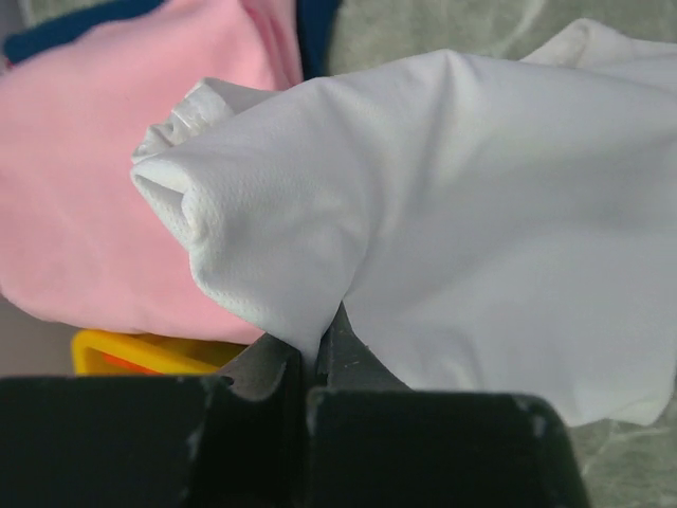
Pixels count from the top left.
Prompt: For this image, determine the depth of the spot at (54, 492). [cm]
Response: 2.9

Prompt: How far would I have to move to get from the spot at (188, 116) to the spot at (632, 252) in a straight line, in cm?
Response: 19.8

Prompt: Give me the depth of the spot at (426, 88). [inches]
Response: 5.5

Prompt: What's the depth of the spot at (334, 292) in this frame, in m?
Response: 0.124

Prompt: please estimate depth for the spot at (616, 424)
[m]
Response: 0.230

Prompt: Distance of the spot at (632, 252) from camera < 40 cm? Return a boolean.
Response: True

